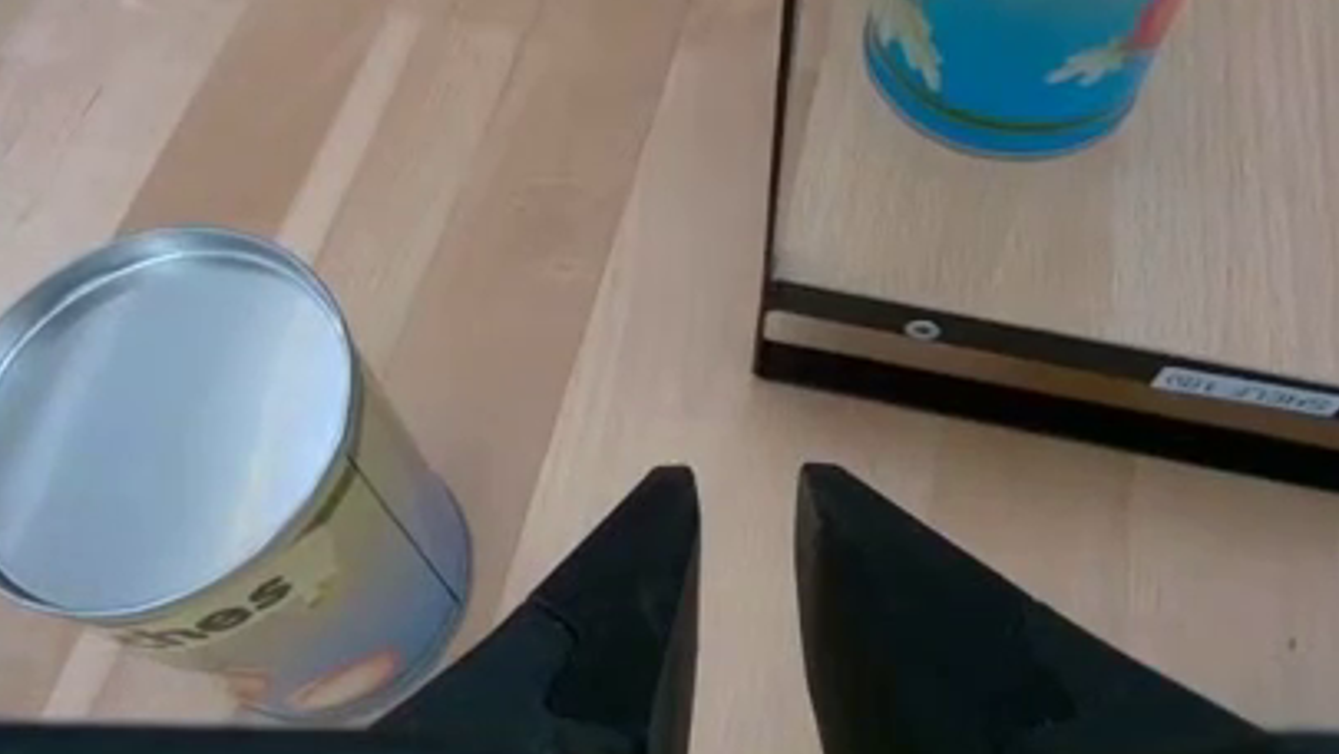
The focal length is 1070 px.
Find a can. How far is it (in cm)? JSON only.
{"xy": [193, 494], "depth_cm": 16.7}
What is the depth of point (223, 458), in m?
0.17
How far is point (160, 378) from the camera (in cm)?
17.6
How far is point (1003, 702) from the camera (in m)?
0.06
